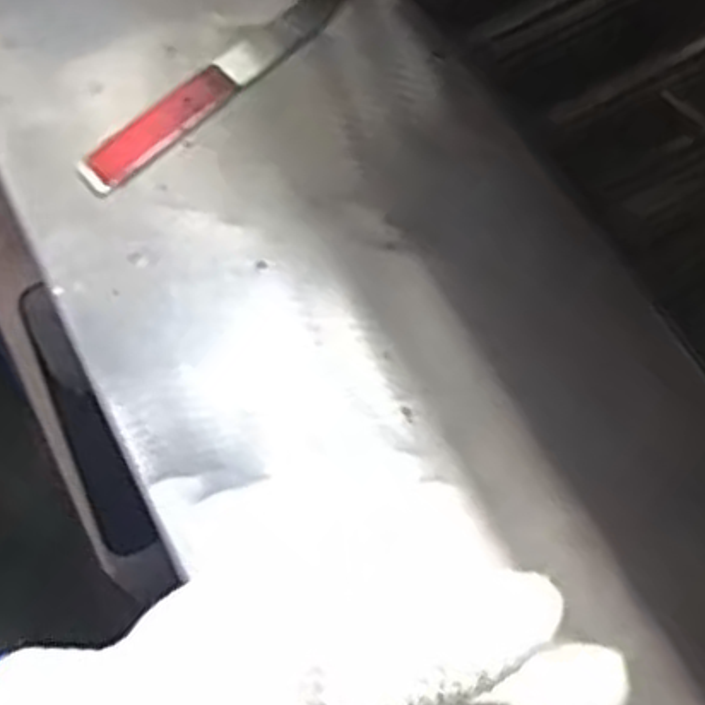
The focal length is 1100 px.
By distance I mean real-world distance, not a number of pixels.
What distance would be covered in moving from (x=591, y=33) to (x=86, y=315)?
30.9 cm

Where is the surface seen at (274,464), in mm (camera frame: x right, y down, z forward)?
(-34, 46, 474)

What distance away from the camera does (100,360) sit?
49.5 cm

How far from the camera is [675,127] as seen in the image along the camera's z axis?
1.864ft

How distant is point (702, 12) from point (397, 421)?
0.980 feet

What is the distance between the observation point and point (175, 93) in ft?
1.778

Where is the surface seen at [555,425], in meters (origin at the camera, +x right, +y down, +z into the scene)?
(0.086, 0.029, 0.484)

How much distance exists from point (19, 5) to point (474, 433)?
1.106 feet

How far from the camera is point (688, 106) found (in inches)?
22.52

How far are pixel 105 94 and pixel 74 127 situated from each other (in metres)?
0.024

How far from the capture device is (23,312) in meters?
0.628

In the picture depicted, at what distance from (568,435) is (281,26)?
9.84 inches

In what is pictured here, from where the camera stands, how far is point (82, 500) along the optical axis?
0.582m

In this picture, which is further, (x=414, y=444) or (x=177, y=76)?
(x=177, y=76)

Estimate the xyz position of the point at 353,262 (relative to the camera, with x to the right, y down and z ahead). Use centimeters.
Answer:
(0.0, -4.2, 50.5)

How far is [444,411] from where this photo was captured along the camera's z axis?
0.482 m

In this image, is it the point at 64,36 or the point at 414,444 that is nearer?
the point at 414,444

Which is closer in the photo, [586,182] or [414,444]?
[414,444]

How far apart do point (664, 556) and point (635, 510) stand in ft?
0.067

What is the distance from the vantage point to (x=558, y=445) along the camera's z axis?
0.482 metres

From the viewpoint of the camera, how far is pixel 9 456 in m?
1.188
